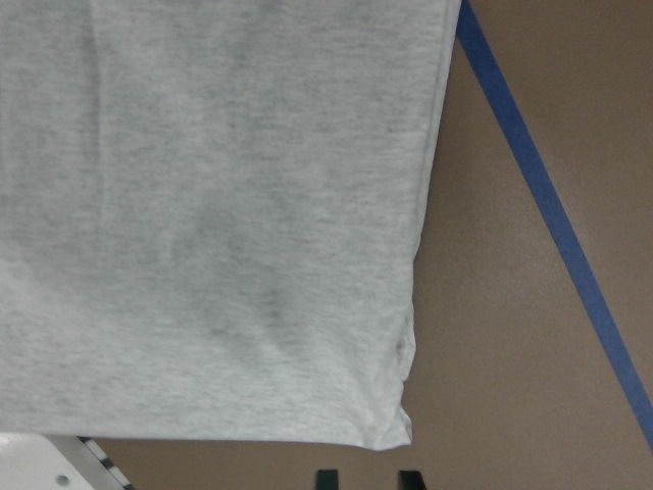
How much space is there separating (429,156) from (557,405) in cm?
14.7

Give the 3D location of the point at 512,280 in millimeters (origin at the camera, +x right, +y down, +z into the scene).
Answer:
(88, 17, 224)

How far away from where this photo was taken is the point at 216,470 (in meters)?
0.261

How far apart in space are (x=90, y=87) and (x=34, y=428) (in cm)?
17.2

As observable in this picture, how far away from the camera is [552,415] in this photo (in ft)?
0.799

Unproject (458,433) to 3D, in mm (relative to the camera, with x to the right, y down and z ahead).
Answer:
(69, 100, 248)

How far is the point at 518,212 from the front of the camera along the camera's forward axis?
21.5 centimetres

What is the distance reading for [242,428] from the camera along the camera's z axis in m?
0.242

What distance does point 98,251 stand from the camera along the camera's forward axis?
209mm

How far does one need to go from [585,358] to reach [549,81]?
135 mm

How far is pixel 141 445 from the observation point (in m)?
0.256

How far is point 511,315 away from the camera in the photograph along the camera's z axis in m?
0.229

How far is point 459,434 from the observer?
24.8cm

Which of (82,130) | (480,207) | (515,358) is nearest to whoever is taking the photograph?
(82,130)

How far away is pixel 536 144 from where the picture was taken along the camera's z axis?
20.7 cm

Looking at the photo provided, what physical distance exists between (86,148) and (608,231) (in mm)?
234

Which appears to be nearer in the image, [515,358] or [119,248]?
[119,248]

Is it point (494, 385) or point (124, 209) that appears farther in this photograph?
point (494, 385)

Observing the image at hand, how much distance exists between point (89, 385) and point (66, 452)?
2.21 inches

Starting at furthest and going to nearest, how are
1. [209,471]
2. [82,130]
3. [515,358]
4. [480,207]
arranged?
[209,471]
[515,358]
[480,207]
[82,130]

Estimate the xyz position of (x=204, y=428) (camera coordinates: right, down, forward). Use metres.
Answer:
(-0.063, 0.095, 0.241)

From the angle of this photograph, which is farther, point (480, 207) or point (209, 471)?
point (209, 471)
